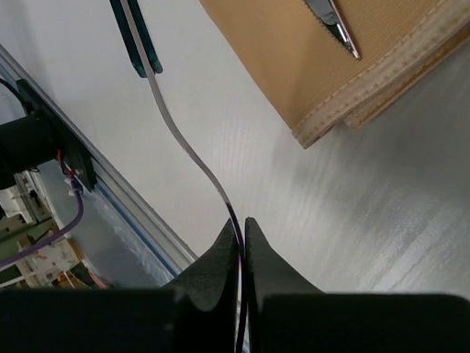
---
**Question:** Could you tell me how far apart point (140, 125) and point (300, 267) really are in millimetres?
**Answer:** about 159mm

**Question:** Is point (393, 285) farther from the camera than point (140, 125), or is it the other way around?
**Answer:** point (140, 125)

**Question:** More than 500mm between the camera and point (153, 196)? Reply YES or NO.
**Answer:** NO

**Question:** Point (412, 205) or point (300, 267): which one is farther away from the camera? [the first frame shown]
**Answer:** point (300, 267)

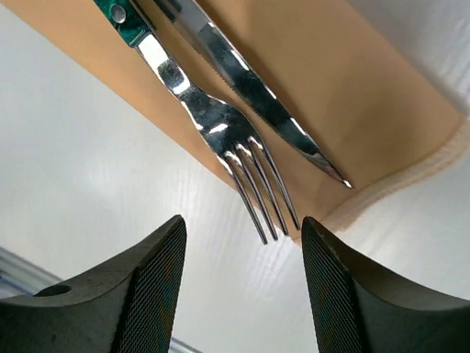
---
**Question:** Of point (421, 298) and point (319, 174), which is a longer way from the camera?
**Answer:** point (319, 174)

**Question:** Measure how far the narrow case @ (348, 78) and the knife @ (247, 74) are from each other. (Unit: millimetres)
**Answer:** about 38mm

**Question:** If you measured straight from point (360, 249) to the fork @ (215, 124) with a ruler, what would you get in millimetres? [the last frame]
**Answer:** about 99mm

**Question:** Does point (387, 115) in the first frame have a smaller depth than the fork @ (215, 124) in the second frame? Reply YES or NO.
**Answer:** YES

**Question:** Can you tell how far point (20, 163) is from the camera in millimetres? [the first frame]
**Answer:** about 440mm

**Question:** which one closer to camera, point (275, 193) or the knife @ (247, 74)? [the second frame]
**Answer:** the knife @ (247, 74)

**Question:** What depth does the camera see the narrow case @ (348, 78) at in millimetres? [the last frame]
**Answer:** about 130mm

